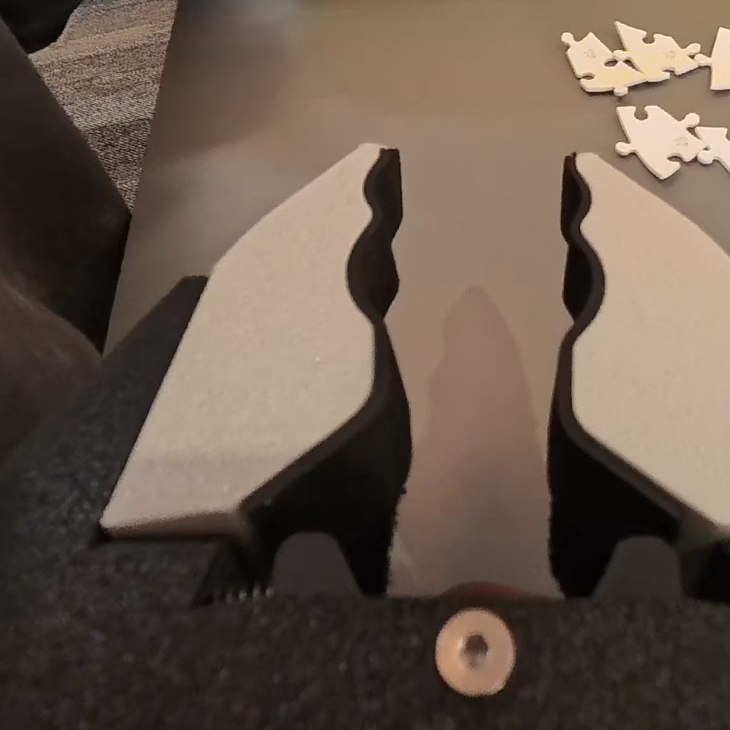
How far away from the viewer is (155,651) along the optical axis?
5.9 centimetres

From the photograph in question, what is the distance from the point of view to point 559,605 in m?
0.06

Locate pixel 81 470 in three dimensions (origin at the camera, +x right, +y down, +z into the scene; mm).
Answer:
(-27, 9, 77)

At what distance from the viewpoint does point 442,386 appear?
0.20 m

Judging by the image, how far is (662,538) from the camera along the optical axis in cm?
6.6

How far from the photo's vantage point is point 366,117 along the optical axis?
260mm

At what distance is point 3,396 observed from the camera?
18.2 centimetres

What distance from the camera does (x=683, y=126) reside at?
0.692 feet

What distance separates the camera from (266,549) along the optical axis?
72 mm

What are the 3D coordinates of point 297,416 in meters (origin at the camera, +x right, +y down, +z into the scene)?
(-0.006, 0.004, 0.078)

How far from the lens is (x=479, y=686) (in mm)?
58
